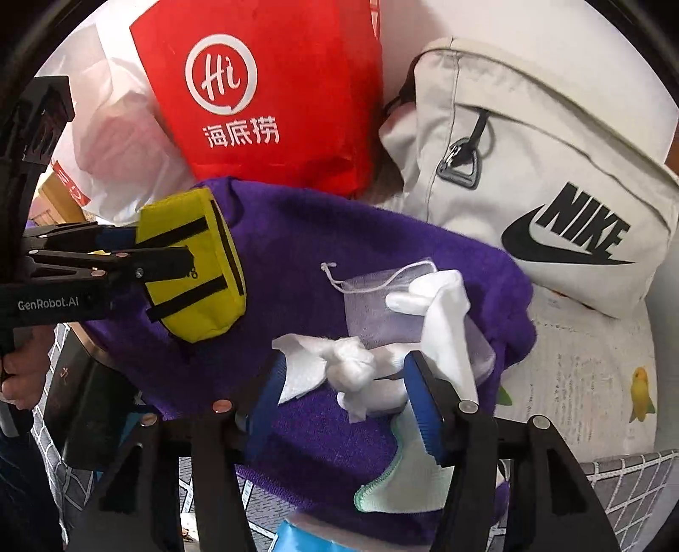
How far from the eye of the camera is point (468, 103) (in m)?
0.141

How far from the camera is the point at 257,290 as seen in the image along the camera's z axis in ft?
0.687

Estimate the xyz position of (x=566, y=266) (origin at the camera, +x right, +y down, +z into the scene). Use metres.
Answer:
(0.181, -0.018, 0.156)

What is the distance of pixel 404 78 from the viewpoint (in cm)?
21.5

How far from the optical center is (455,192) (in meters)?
0.175

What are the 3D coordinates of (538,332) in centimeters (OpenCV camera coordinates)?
(16.1, 3.7, 17.3)

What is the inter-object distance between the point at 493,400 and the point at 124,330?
12.19 inches

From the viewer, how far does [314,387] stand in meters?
0.155

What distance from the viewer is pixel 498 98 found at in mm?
125

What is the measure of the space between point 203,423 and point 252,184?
239 millimetres

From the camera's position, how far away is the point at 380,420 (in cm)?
15.0

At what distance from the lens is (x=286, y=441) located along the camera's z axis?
146mm

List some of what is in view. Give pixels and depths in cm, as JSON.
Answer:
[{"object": "white cloth", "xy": [348, 365], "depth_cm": 13.3}]

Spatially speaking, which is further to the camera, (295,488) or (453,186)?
(453,186)

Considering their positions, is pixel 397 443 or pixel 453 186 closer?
pixel 397 443

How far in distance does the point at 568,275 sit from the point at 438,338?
15.2cm

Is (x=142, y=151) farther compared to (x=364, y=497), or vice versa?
(x=142, y=151)

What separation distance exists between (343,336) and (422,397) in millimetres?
100
